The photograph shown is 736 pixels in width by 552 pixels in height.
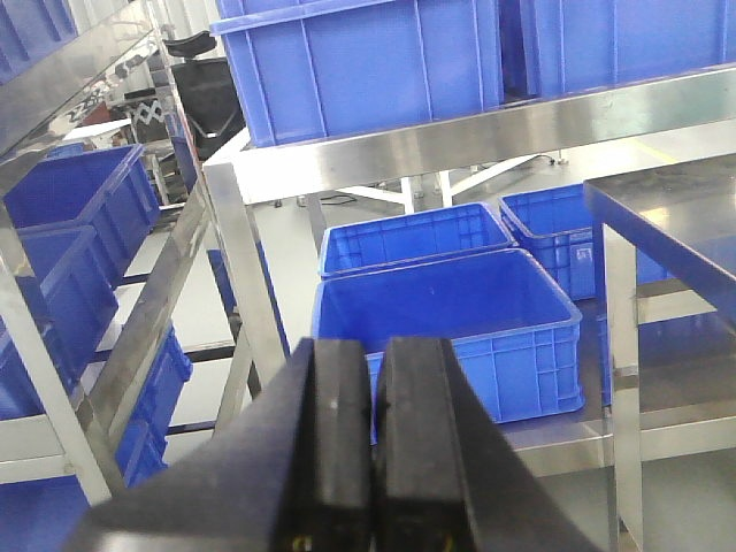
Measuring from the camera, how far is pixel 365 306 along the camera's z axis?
1157 mm

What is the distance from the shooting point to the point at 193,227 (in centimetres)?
126.2

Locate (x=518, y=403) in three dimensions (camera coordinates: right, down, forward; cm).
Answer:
(25.0, 23.6, 89.3)

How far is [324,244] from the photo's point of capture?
1.345 m

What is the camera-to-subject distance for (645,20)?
0.691 meters

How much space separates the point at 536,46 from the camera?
0.698 metres

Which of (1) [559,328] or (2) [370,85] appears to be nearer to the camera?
(2) [370,85]

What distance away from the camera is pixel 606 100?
0.658 m

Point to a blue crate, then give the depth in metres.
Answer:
[450, 309], 1.160 metres

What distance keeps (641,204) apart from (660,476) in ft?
2.961

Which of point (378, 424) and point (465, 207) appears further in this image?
point (465, 207)

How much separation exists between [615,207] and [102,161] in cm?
106.8

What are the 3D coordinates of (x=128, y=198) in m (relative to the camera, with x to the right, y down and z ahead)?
(-0.474, -0.111, 1.178)

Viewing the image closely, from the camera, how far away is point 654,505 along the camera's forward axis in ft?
3.858

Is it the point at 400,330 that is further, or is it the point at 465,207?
the point at 465,207

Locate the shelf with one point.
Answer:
(552, 443)

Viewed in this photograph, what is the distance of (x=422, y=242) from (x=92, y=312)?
31.93 inches

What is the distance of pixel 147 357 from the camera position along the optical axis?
97.9cm

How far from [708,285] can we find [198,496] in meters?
0.502
